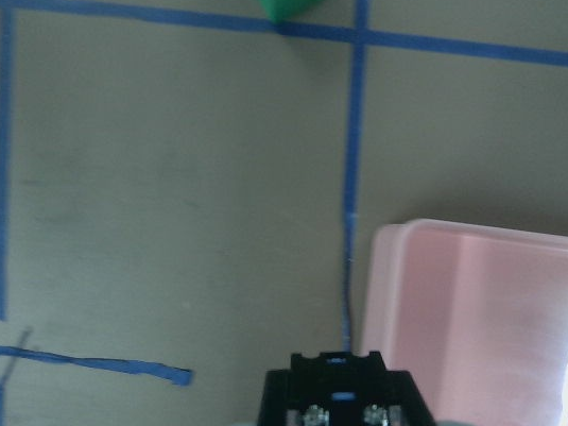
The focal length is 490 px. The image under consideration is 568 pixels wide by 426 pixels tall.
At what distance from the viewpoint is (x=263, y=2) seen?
32.6cm

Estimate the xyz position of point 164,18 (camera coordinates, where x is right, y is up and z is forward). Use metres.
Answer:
(-0.081, 0.131, 0.337)

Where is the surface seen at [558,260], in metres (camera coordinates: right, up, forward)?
(0.195, -0.034, 0.343)

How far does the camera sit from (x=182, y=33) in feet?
1.108

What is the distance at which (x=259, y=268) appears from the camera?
0.346m

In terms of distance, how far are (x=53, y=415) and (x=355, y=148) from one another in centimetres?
28.4

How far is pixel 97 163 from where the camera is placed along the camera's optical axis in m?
0.342

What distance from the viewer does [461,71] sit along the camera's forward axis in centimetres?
33.9

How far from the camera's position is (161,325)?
34.8 centimetres

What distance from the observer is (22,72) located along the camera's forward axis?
33.9 cm

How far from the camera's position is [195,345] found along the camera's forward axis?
0.348 m

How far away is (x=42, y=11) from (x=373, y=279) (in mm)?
286

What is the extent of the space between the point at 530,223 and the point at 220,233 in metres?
0.219

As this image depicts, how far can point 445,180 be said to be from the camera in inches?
13.48

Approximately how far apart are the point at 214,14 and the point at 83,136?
12.2 cm

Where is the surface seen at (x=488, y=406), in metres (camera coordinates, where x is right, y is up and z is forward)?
(0.148, -0.139, 0.347)

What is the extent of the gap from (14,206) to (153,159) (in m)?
0.100

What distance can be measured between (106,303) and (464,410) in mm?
265
